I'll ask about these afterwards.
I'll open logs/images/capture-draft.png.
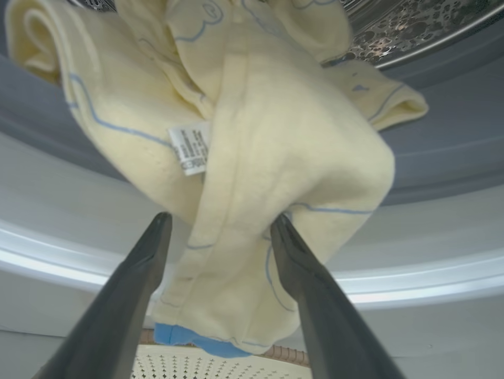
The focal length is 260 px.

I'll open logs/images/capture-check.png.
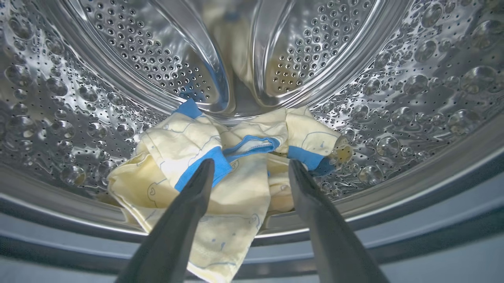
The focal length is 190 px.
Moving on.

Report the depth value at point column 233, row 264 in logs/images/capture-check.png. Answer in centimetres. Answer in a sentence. The depth is 15.1 cm.
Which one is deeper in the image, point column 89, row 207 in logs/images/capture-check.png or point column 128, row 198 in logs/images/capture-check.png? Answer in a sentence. Point column 128, row 198 in logs/images/capture-check.png lies farther out.
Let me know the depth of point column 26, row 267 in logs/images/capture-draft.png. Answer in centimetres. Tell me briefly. 12.8 cm or so.
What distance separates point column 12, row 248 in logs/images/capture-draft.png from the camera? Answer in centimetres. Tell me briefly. About 12.5 cm from the camera.
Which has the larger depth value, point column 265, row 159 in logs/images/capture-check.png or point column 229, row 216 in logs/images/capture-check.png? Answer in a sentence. I think point column 265, row 159 in logs/images/capture-check.png.
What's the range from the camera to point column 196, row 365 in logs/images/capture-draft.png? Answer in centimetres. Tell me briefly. Roughly 26.0 cm from the viewpoint.
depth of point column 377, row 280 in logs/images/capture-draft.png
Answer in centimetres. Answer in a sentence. I'd estimate 16.1 cm.
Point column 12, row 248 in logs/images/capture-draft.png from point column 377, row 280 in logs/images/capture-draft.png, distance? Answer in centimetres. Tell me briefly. 21.0 cm or so.
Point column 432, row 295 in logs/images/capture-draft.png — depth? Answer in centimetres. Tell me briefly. Maybe 15.9 cm.
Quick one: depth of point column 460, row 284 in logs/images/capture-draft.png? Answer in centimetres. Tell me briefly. Maybe 15.3 cm.
